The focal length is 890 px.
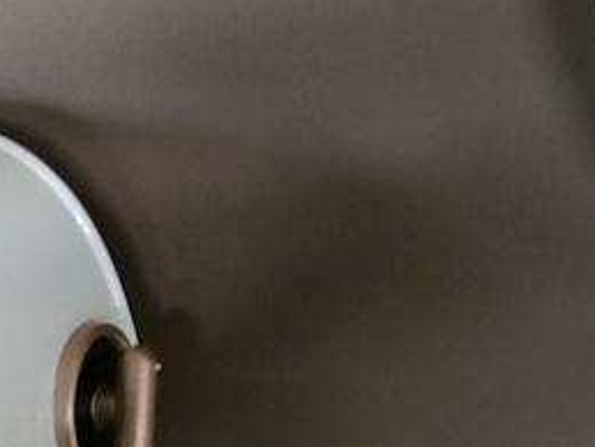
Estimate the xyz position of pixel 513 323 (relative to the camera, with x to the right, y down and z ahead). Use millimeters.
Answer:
(50, 24, 221)

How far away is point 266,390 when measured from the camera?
0.24 meters

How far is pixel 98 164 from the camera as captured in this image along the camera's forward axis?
0.739ft

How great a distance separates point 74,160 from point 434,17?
0.09 m

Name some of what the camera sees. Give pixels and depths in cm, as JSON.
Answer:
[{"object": "round copper-ringed knob", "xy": [107, 404], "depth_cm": 20.0}]

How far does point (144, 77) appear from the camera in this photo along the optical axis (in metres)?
0.21

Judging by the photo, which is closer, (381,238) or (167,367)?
(381,238)

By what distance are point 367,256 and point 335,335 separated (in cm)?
2.4

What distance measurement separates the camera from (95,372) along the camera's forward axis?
0.20 meters

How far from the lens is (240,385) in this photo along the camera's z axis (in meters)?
0.24

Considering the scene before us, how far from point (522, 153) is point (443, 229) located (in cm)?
2.4

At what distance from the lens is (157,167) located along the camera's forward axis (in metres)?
0.22

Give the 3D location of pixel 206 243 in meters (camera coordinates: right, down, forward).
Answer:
(-0.024, 0.005, 0.228)

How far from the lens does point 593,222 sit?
0.21m

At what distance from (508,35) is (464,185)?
3.4 centimetres

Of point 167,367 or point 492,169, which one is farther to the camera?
point 167,367

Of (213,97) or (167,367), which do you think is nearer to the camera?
(213,97)

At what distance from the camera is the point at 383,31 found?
20.1cm
